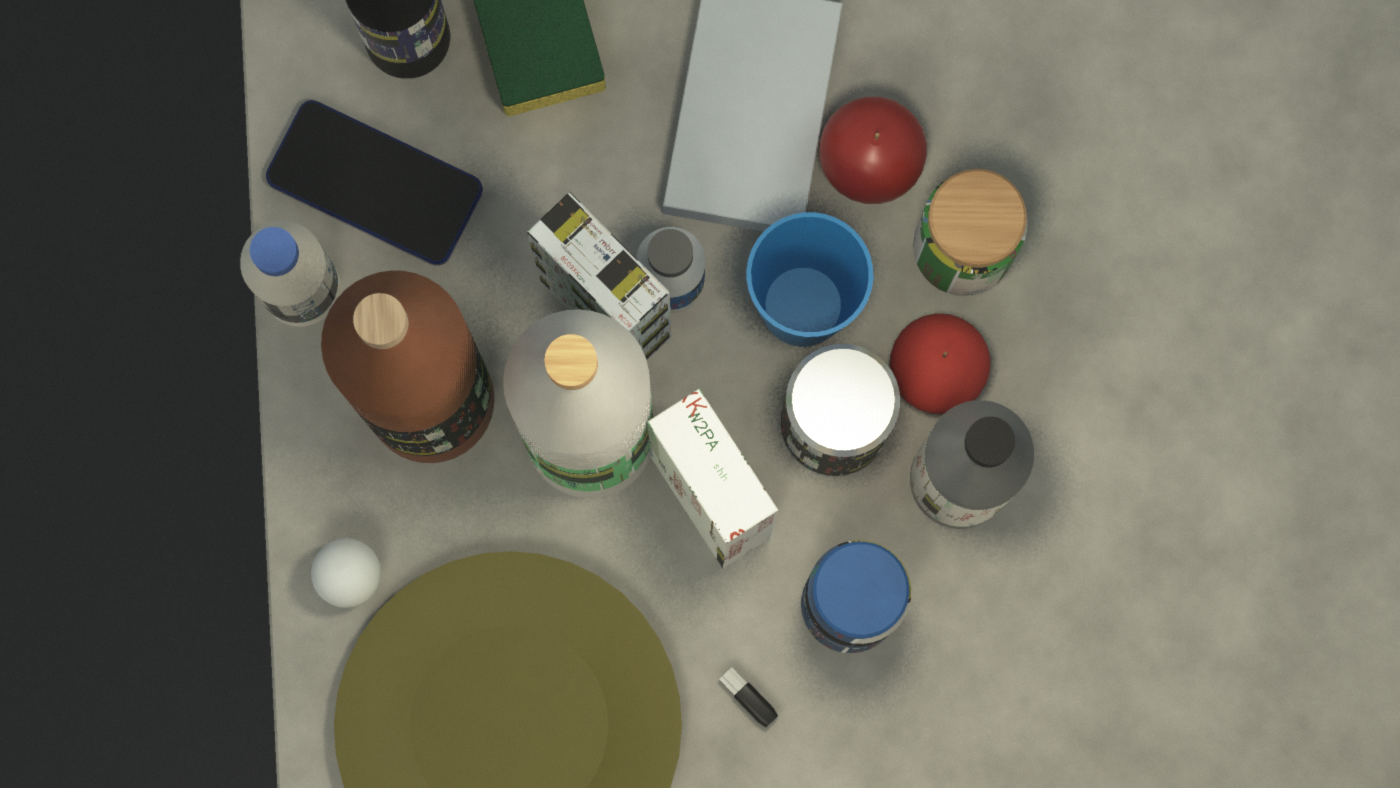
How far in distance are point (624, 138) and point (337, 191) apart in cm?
20.2

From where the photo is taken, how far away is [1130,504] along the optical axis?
1864 mm

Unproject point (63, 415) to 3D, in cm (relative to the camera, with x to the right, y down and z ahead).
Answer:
(-63.4, 2.1, 272.0)

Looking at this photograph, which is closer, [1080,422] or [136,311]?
[1080,422]

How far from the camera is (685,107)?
187.7 cm

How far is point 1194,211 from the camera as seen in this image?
189.5 cm

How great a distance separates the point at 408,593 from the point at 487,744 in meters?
0.114

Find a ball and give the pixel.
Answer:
[346, 572]

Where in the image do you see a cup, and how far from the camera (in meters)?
[809, 277], 1.883 meters

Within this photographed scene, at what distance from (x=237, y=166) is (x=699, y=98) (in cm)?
99.7

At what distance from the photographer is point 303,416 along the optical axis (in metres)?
1.872

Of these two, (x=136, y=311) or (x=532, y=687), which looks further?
(x=136, y=311)

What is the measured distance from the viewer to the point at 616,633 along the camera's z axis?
183.8 cm

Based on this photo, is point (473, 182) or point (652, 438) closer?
point (652, 438)

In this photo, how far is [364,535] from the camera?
1.859 meters

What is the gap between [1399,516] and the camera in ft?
6.115

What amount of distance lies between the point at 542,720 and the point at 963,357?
0.373m

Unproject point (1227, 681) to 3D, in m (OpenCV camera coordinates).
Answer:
(0.357, 0.194, 1.846)

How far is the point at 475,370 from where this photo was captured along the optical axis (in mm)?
1713
